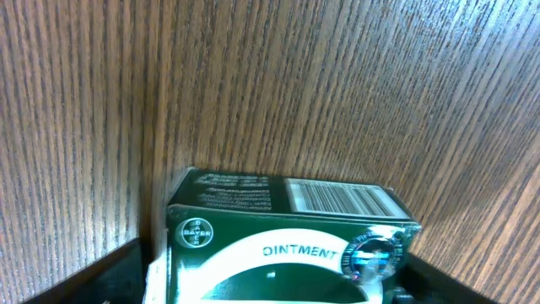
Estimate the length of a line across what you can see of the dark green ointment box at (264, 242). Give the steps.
Actual size ≈ 6.2 cm
Edges: (166, 234), (404, 254)
Size in pixels = √((404 − 166)² + (254 − 234)²) = 239 px
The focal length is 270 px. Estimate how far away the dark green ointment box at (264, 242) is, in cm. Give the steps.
Distance = focal length × actual size ÷ size in pixels = 270 × 6.2 ÷ 239 = 7.0 cm
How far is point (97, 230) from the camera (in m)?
0.10
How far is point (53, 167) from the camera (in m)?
0.09
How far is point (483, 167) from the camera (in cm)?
9.3
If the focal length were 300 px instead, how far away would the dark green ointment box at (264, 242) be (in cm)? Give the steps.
Distance = focal length × actual size ÷ size in pixels = 300 × 6.2 ÷ 239 = 7.8 cm
